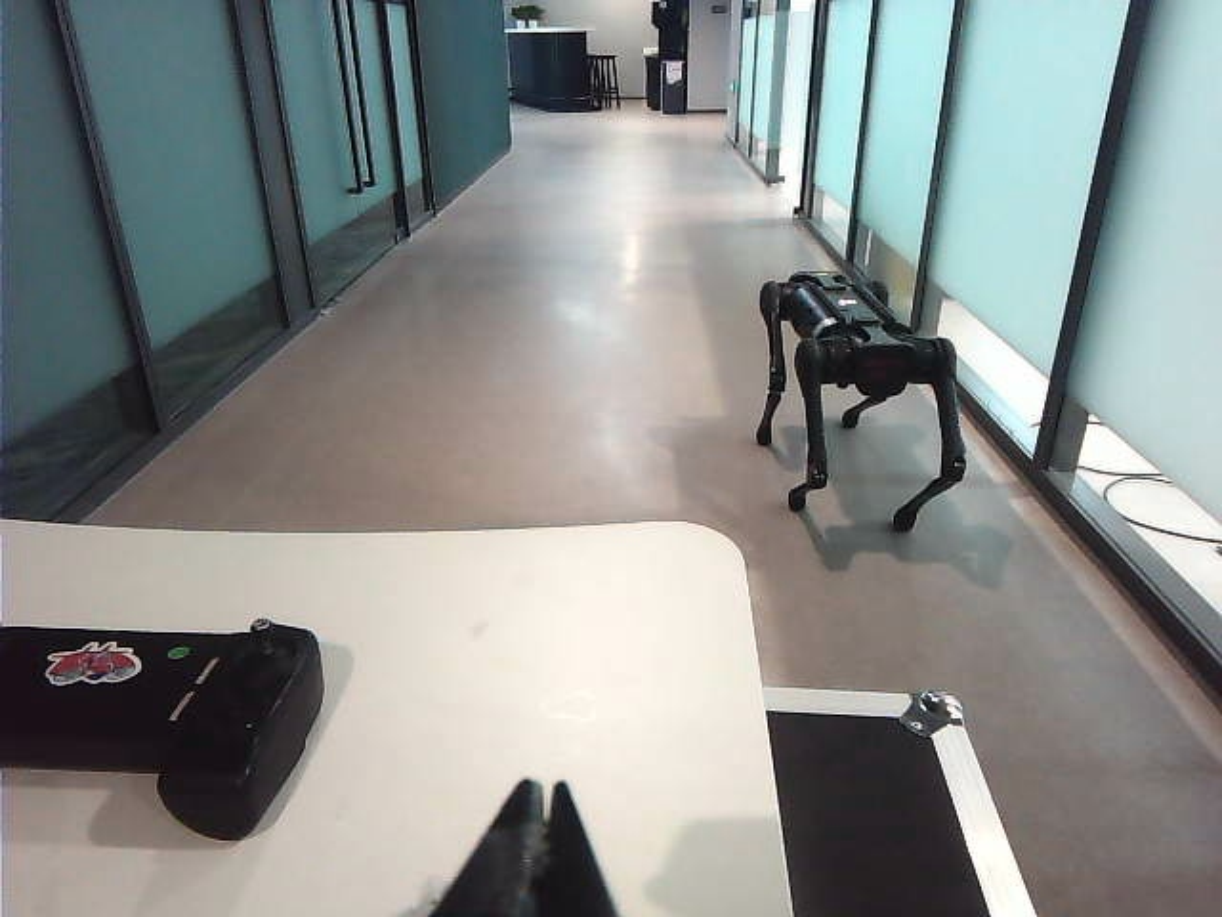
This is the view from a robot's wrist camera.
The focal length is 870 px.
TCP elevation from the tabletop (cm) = 24.1
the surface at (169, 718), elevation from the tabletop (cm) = 3.1
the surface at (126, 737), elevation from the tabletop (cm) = 2.9
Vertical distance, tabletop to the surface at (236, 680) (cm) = 4.4
